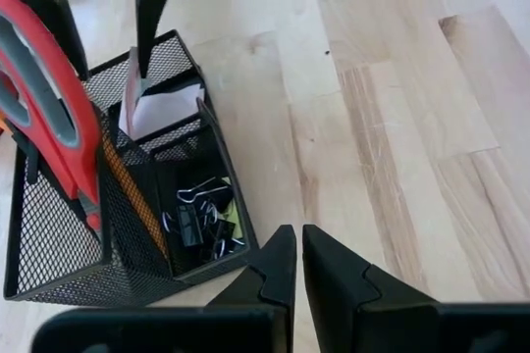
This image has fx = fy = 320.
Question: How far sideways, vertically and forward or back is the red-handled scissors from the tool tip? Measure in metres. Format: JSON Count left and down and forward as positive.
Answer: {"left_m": 0.118, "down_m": -0.063, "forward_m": 0.051}

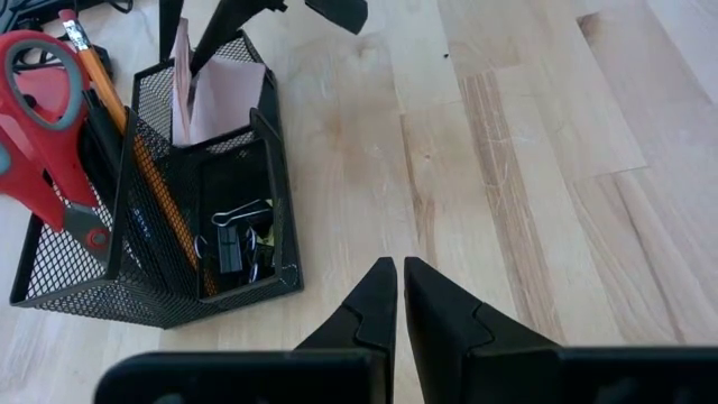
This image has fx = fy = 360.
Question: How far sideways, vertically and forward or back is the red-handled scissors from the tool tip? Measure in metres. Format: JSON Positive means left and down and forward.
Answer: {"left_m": 0.157, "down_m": -0.032, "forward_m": 0.075}

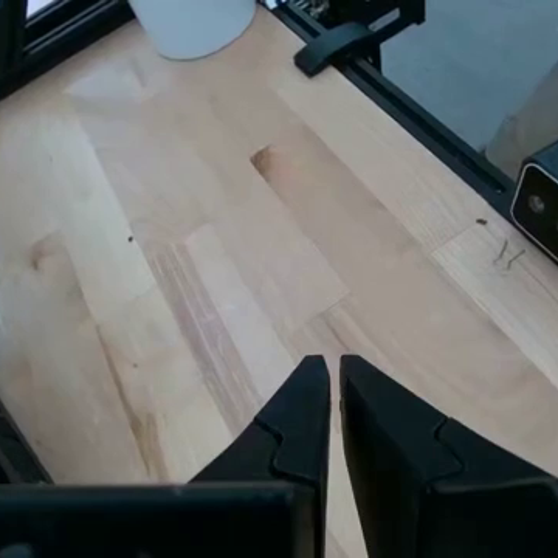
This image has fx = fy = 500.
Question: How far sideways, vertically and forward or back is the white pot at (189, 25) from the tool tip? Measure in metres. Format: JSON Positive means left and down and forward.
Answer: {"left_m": 0.083, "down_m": -0.113, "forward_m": 0.339}

